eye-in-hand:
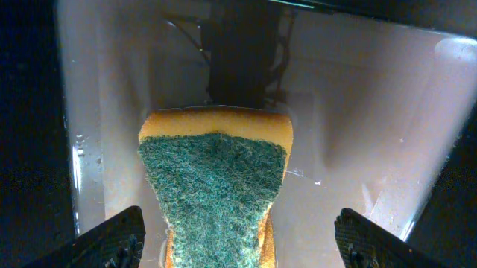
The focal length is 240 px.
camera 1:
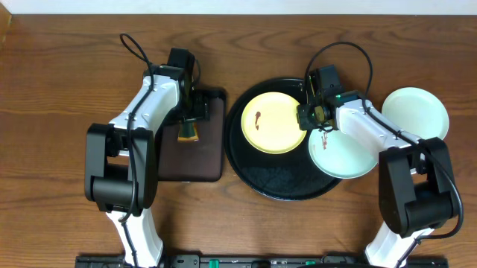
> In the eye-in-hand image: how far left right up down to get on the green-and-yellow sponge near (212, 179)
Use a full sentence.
Centering the claw on the green-and-yellow sponge near (212, 179) means moving it 0.008 m to the left and 0.023 m up.
